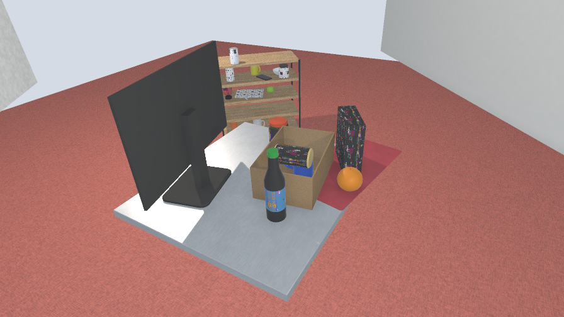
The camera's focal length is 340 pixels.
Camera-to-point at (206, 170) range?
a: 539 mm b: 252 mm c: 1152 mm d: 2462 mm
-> c: 1152 mm
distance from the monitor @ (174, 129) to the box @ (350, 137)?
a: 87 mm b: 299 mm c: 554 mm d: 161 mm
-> c: 554 mm
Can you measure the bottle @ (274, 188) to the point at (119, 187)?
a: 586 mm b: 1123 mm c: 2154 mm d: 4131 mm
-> c: 2154 mm
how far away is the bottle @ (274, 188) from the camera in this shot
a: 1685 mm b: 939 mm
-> b: 939 mm
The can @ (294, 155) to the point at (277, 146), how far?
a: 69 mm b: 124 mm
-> a: 69 mm
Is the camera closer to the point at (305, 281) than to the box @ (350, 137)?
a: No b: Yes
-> a: No
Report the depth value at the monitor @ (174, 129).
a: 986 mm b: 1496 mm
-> a: 986 mm
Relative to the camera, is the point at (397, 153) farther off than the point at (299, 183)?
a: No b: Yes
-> b: Yes
